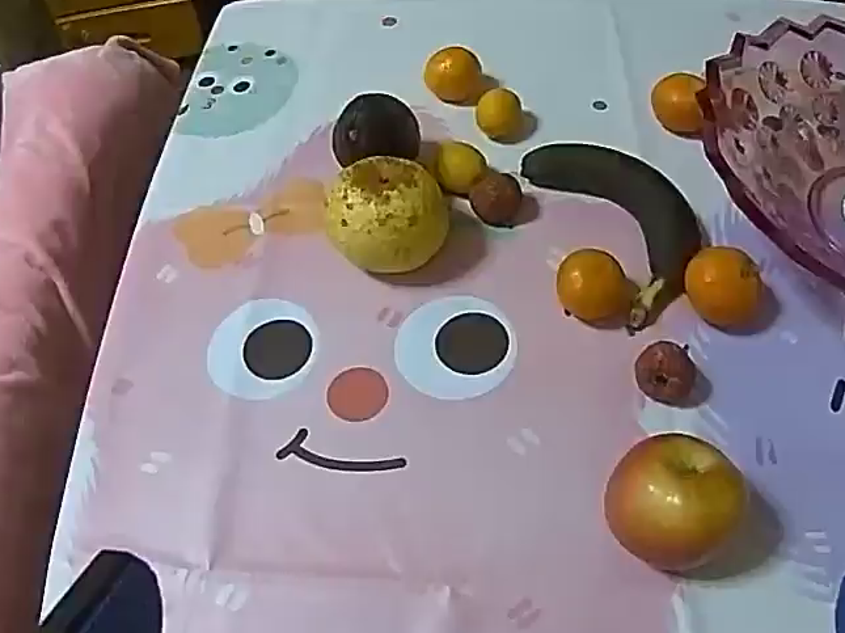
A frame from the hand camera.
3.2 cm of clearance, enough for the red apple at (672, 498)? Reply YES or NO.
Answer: NO
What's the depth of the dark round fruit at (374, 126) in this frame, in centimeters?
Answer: That's 47.1 cm.
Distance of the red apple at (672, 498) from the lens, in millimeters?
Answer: Roughly 347 mm from the viewpoint.
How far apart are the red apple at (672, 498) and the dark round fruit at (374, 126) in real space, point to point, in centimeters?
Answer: Straight line: 27.7 cm.
